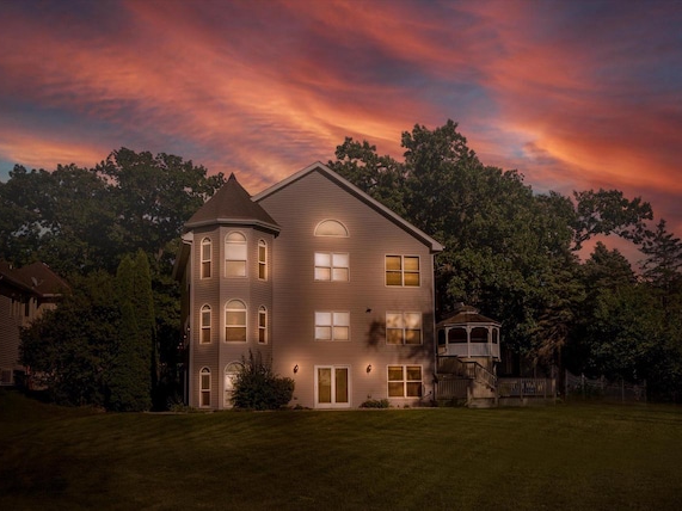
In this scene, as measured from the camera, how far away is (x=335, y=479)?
851 inches

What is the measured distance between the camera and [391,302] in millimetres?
43944

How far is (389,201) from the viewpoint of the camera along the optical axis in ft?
191

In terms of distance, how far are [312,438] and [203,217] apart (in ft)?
48.8

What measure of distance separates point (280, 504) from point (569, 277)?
4359cm

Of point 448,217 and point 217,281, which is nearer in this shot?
point 217,281

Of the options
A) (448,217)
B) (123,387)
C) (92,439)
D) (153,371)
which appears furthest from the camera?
(448,217)

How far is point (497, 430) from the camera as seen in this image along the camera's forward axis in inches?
1194

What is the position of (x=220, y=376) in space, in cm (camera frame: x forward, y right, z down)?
(3881, -515, 518)

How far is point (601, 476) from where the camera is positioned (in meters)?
22.1

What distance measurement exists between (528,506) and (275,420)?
15851 mm

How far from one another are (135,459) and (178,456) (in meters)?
1.17

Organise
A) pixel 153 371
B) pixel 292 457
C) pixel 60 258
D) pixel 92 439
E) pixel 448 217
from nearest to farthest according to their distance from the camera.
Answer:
pixel 292 457 < pixel 92 439 < pixel 153 371 < pixel 448 217 < pixel 60 258

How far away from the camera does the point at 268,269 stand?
41.5 metres

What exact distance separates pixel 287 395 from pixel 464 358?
10.9 meters

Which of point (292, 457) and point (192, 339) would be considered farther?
point (192, 339)

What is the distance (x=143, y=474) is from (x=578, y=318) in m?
40.3

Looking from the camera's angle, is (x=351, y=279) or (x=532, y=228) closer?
(x=351, y=279)

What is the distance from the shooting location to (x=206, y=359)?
130ft

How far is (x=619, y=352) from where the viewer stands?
166ft

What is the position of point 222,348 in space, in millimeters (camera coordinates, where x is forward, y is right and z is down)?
(39090, -5086, 3982)

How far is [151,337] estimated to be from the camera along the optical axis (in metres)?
41.0

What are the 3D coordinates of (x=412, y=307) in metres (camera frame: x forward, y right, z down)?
(44.27, 3.48, 2.52)
